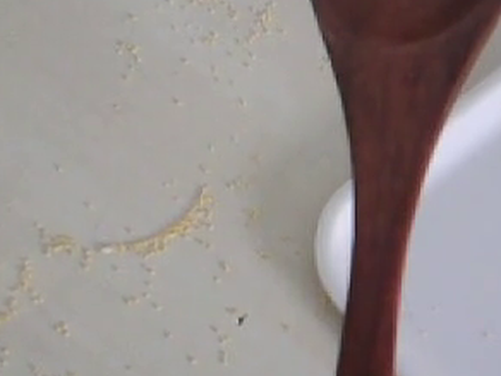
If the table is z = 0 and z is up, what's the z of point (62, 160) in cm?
0.0 centimetres
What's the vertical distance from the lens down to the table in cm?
27.6 centimetres
